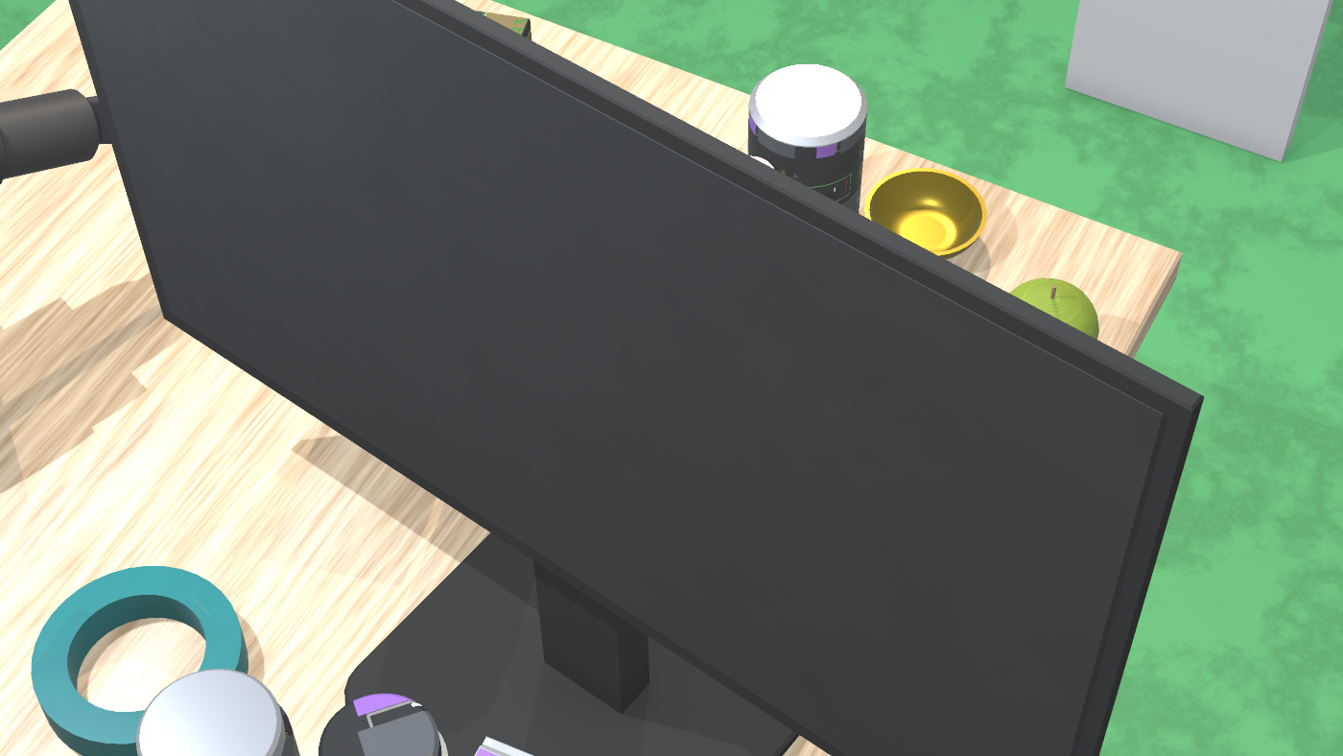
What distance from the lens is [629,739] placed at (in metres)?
1.15

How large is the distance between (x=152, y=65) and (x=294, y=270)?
0.391ft

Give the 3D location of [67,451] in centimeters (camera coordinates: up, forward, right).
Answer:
(-4.5, 128.8, -36.8)

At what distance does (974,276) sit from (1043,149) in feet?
6.70

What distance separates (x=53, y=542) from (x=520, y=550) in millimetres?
332

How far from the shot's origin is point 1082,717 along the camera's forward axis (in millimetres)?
840

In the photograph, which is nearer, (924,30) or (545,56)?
(545,56)

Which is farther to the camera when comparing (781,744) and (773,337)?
(781,744)

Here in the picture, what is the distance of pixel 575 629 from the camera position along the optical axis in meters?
1.12

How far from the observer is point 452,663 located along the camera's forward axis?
117.8 centimetres

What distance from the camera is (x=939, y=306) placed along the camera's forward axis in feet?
2.39

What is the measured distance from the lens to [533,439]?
3.244 feet

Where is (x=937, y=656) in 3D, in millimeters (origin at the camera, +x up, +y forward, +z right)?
(-116, 881, 111)

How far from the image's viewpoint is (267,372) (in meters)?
1.14

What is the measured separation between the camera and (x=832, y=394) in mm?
806

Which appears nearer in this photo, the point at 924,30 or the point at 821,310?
the point at 821,310

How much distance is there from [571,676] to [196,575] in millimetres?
224
